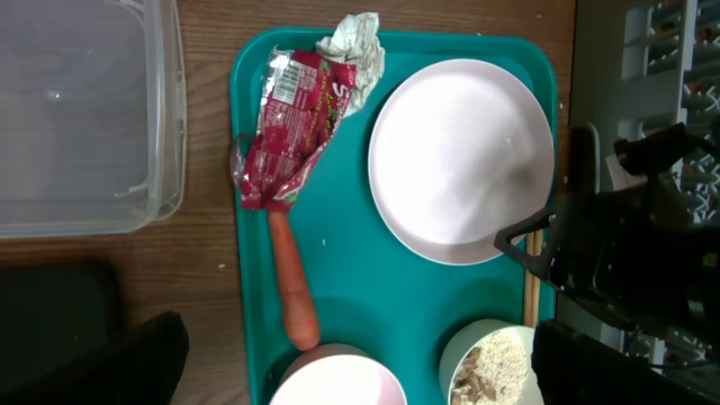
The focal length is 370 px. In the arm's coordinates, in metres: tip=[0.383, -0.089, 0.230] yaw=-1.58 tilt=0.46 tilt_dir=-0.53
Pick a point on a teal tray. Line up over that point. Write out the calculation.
Teal tray: at (396, 299)
Spot straight below the gripper: (297, 224)
Error right in the picture ≈ 0.094 m
Error up in the picture ≈ -0.074 m
Picture right, in the arm's axes = (cos(yaw), sin(yaw)) = (cos(-1.58), sin(-1.58)) = (-0.009, -1.000)
Picture up, in the arm's axes = (-sin(yaw), cos(yaw)) = (1.000, -0.009)
Move = error right × picture right + error up × picture up = 0.094 × (-0.009, -1.000) + (-0.074) × (1.000, -0.009) = (-0.075, -0.093) m
Target = tip + move = (0.383, -0.089) + (-0.075, -0.093) = (0.308, -0.182) m
Length of the move = √((-0.075)² + (-0.093)²) = 0.119 m
Already lined up (within 0.02 m)? 0.119 ≥ 0.02, so no
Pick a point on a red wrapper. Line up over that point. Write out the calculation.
Red wrapper: at (308, 97)
Spot straight below the gripper: (297, 224)
Error right in the picture ≈ 0.008 m
Error up in the picture ≈ 0.106 m
Picture right, in the arm's axes = (cos(yaw), sin(yaw)) = (cos(-1.58), sin(-1.58)) = (-0.009, -1.000)
Picture up, in the arm's axes = (-sin(yaw), cos(yaw)) = (1.000, -0.009)
Move = error right × picture right + error up × picture up = 0.008 × (-0.009, -1.000) + 0.106 × (1.000, -0.009) = (0.106, -0.009) m
Target = tip + move = (0.383, -0.089) + (0.106, -0.009) = (0.489, -0.098) m
Length of the move = √(0.106² + (-0.009)²) = 0.106 m
Already lined up (within 0.02 m)? 0.106 ≥ 0.02, so no
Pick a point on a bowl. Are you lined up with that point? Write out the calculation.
Bowl: at (478, 331)
Spot straight below the gripper: (297, 224)
Error right in the picture ≈ 0.166 m
Error up in the picture ≈ -0.100 m
Picture right, in the arm's axes = (cos(yaw), sin(yaw)) = (cos(-1.58), sin(-1.58)) = (-0.009, -1.000)
Picture up, in the arm's axes = (-sin(yaw), cos(yaw)) = (1.000, -0.009)
Move = error right × picture right + error up × picture up = 0.166 × (-0.009, -1.000) + (-0.100) × (1.000, -0.009) = (-0.101, -0.165) m
Target = tip + move = (0.383, -0.089) + (-0.101, -0.165) = (0.282, -0.254) m
Length of the move = √((-0.101)² + (-0.165)²) = 0.193 m
Lined up (within 0.02 m)? 0.193 ≥ 0.02, so no
